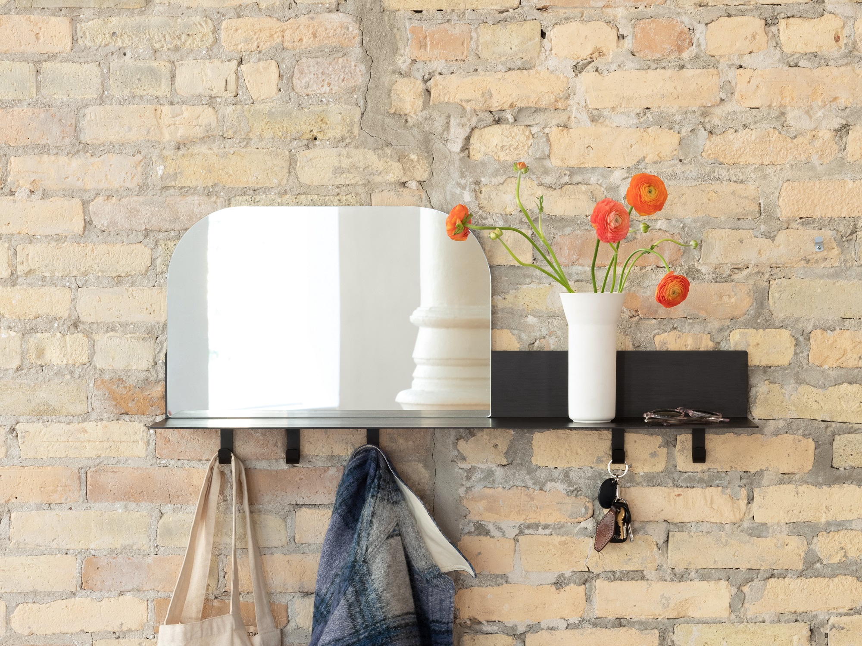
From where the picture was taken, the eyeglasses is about 1.27 m away.
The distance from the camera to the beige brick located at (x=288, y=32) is 1.36 m.
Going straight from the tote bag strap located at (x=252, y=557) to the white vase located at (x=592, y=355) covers 0.61 m.
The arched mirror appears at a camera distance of 1.36 m.
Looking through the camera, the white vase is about 1.28 m away.
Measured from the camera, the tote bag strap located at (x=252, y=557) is 1.34 m away.
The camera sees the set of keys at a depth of 1.34 m.
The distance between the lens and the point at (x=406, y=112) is 1.36 m.
